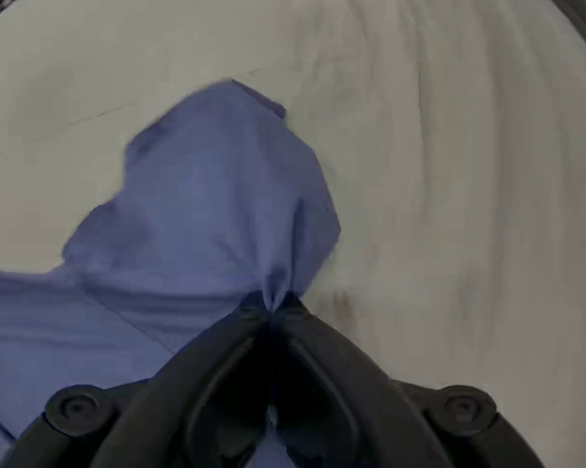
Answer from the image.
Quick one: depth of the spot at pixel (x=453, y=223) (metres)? 0.167 m
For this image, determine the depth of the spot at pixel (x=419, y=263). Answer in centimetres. 16.5 cm
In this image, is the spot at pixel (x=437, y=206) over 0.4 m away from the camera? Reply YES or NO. NO
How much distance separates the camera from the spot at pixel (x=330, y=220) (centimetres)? 16.9 cm
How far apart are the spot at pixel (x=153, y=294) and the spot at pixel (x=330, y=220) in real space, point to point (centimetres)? 14.0 cm
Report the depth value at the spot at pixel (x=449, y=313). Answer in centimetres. 15.7 cm
